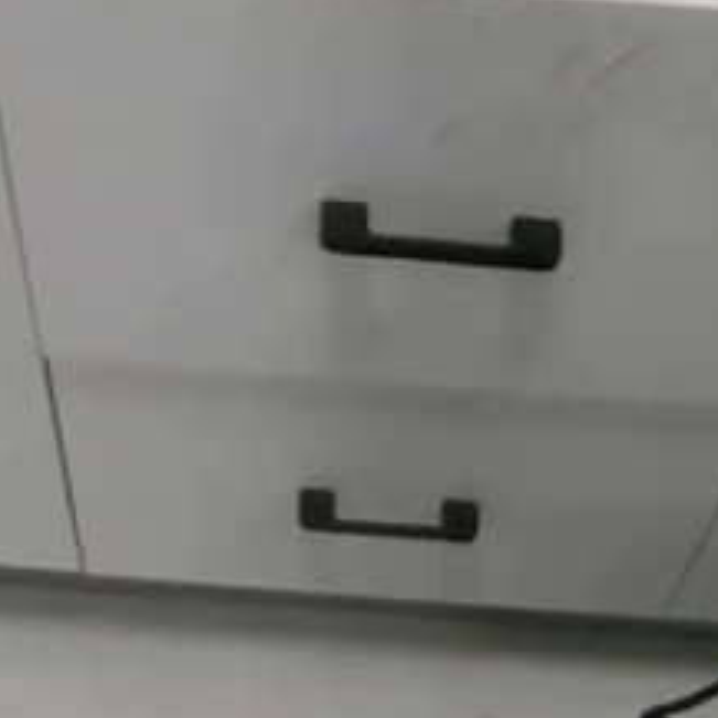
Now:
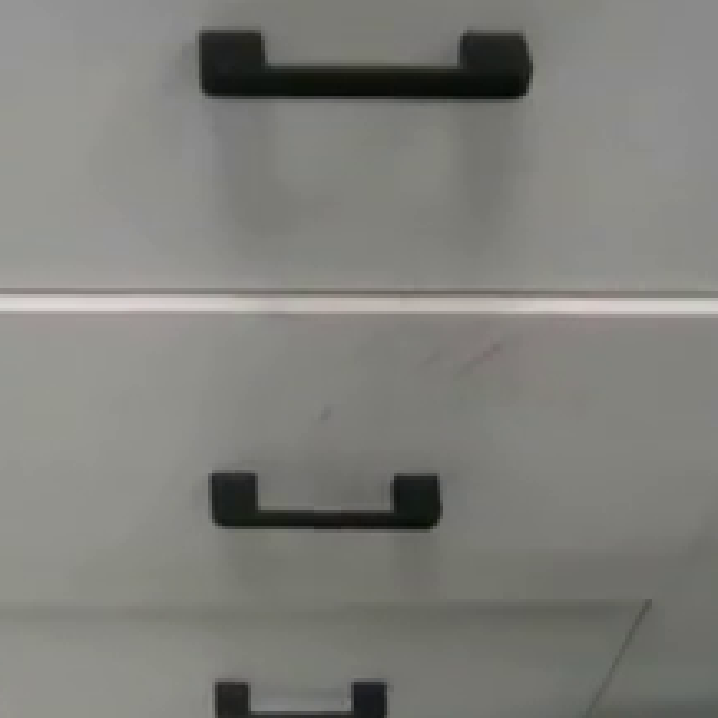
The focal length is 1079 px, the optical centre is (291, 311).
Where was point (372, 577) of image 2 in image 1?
[477, 353]
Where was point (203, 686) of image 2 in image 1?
[288, 489]
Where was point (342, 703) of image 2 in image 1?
[432, 518]
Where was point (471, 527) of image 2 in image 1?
[588, 296]
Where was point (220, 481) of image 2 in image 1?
[330, 211]
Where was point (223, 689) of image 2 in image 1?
[308, 496]
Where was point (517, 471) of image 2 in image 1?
[645, 220]
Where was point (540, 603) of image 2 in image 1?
[654, 404]
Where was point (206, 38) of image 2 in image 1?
out of view
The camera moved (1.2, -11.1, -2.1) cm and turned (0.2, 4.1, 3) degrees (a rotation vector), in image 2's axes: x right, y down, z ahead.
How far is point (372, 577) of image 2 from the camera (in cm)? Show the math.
Same point in image 1: (477, 353)
Lens distortion: small
Corrected for the turn = (477, 353) rotated by (-0.2, -4.1, -3) degrees = (400, 349)
Shift in y = 349 - 577 = -228 px
Pixels from centre = 349 - 311 = 38 px
Depth = (focal length * move down - pixels from centre * move ahead) / shift = (1079 * (-11.1) - 38 * (-2.1)) / (-228) = (-11976.9 - (-79.8)) / (-228) = -11897.1 / (-228) = 52.2 cm
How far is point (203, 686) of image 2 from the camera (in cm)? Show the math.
Same point in image 1: (288, 489)
Lens distortion: small
Corrected for the turn = (288, 489) rotated by (-0.2, -4.1, -3) degrees = (220, 495)
Shift in y = 495 - 686 = -191 px
Pixels from centre = 495 - 311 = 184 px
Depth = (focal length * move down - pixels from centre * move ahead) / shift = (1079 * (-11.1) - 184 * (-2.1)) / (-191) = (-11976.9 - (-386.4)) / (-191) = -11590.5 / (-191) = 60.7 cm
